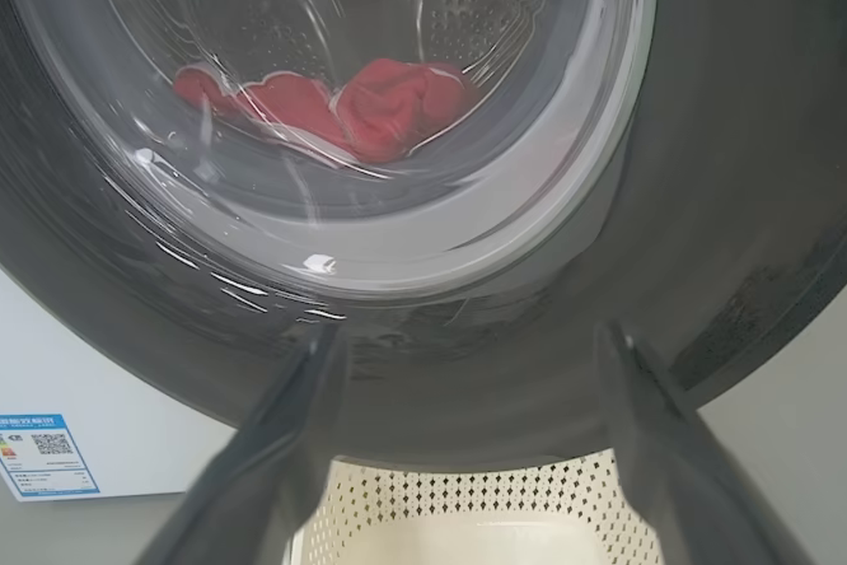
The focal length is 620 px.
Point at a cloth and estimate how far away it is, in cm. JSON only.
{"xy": [365, 122], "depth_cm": 46.8}
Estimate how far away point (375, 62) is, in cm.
45.8
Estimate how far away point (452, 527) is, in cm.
59.7
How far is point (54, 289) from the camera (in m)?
0.376
